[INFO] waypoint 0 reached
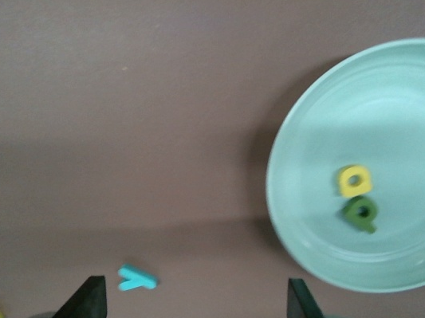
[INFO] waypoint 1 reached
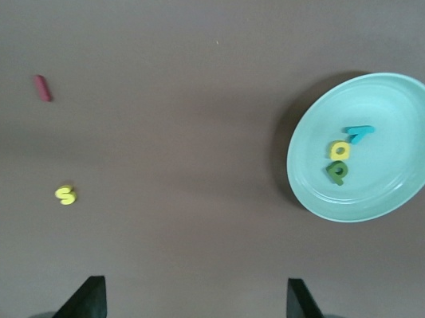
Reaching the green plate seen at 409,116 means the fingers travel 24.9 cm to the right, 10.4 cm up and 22.8 cm forward.
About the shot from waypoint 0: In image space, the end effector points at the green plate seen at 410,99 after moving up.
